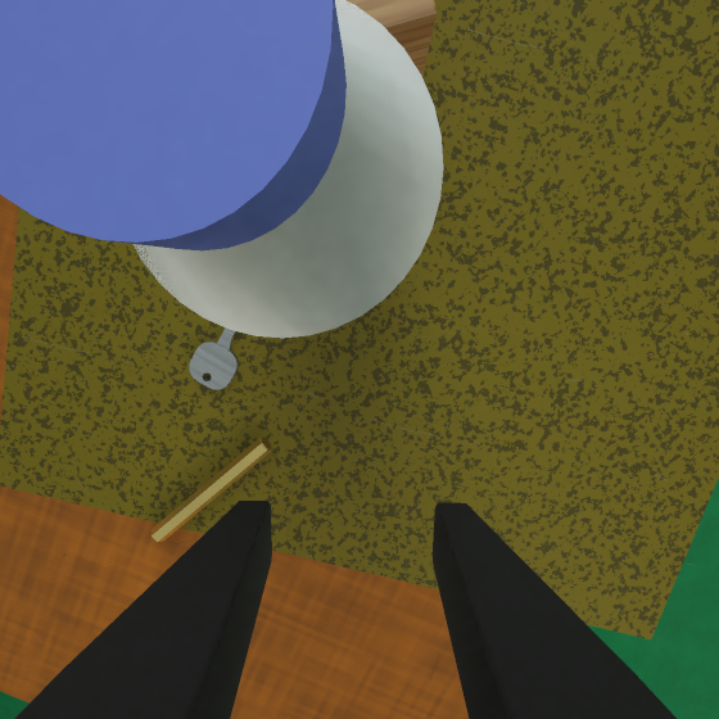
- For this image, determine the depth of the key at 215,362.
a) 200 millimeters b) 119 millimeters
- a
- the bottle at 226,148 further than 61 millimeters from cam
a) No b) Yes
- a
- Report the depth value at pixel 691,591.
a) 5117 millimeters b) 934 millimeters c) 1646 millimeters d) 2902 millimeters
- b
- How far is pixel 622,514 from me, looking through this camera?
a) 458 millimeters b) 208 millimeters c) 95 millimeters
- b
- Camera-to-pixel 167,434 range?
a) 1801 millimeters b) 880 millimeters c) 430 millimeters d) 210 millimeters
- d
